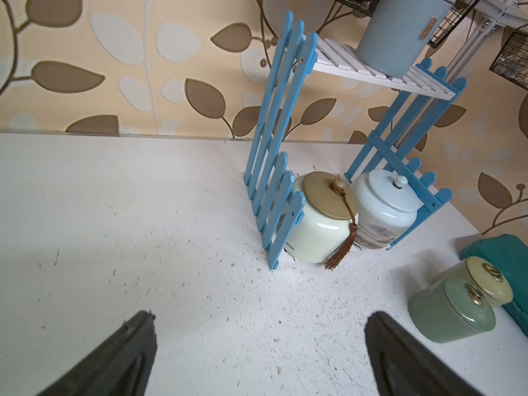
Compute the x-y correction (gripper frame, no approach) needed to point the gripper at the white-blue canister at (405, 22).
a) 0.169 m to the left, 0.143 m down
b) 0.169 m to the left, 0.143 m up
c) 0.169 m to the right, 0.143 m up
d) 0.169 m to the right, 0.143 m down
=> c)
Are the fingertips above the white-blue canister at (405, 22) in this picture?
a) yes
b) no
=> b)
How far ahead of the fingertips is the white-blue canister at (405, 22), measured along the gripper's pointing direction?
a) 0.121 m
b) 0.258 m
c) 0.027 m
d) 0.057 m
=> b)
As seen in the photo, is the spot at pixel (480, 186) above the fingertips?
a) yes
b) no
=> a)
